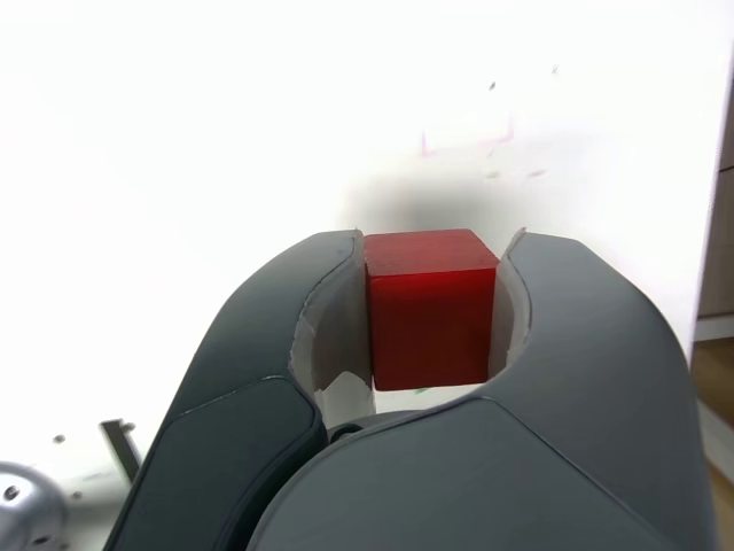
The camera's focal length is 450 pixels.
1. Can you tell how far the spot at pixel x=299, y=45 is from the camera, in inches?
11.4
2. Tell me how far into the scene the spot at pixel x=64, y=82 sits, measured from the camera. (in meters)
0.291
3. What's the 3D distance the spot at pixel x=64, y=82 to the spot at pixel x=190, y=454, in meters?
0.322
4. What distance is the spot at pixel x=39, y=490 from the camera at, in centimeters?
40.2
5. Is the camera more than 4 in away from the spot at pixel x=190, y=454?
Nope
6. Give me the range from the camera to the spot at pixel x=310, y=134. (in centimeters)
30.9
